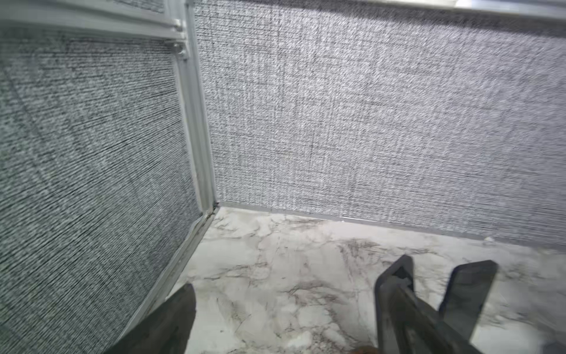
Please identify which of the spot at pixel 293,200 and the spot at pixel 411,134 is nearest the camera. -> the spot at pixel 411,134
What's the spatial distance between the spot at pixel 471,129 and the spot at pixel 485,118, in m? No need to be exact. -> approx. 0.03 metres
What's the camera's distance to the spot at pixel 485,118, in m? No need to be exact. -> approx. 0.45 metres
